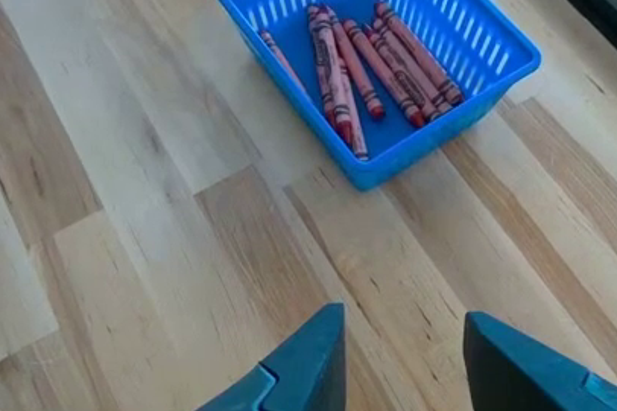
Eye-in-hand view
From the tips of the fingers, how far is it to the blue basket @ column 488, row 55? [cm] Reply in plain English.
20.7 cm in a straight line.
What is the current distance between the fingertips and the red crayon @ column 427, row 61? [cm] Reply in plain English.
22.6 cm.
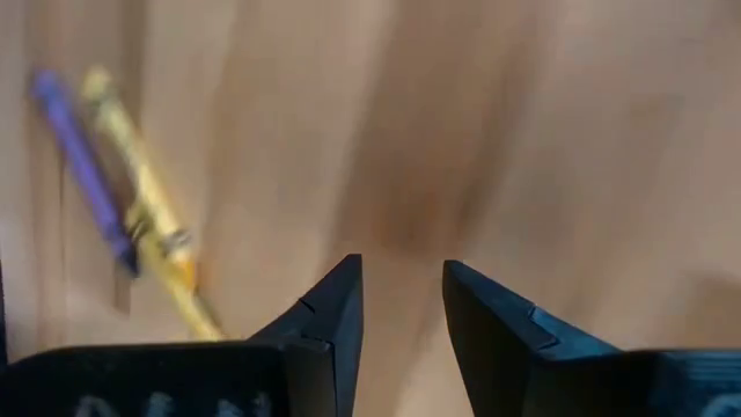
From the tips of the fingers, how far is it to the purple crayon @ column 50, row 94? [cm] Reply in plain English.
17.3 cm in a straight line.
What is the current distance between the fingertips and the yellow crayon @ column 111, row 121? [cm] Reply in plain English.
13.7 cm.
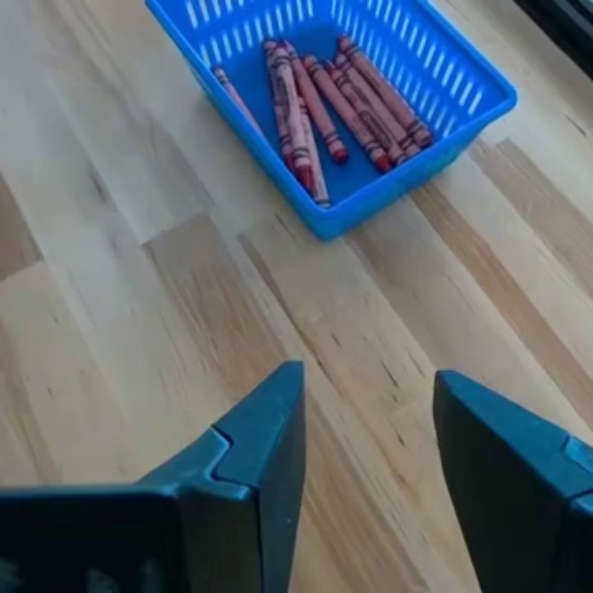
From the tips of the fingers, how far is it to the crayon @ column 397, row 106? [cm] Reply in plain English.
22.4 cm in a straight line.
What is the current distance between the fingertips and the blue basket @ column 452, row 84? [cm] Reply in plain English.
21.1 cm.
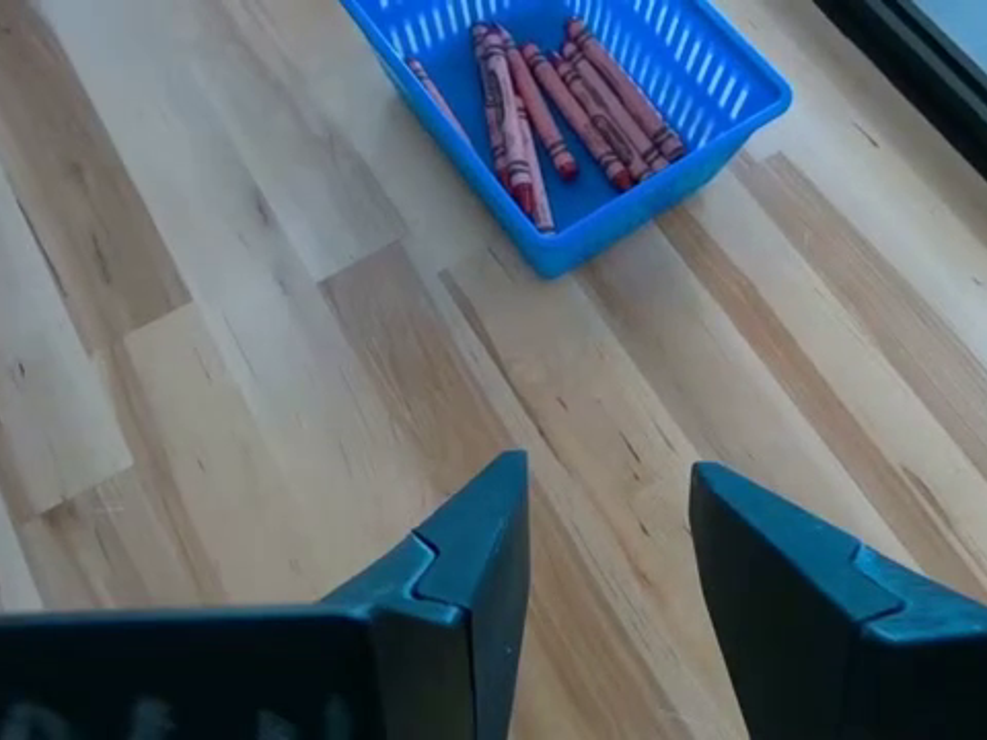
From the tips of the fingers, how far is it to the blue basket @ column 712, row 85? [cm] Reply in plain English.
21.1 cm in a straight line.
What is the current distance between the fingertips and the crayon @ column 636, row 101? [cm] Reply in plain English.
22.8 cm.
